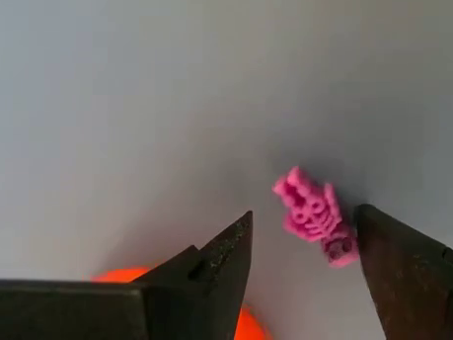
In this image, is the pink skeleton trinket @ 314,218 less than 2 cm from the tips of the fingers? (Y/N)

Y.

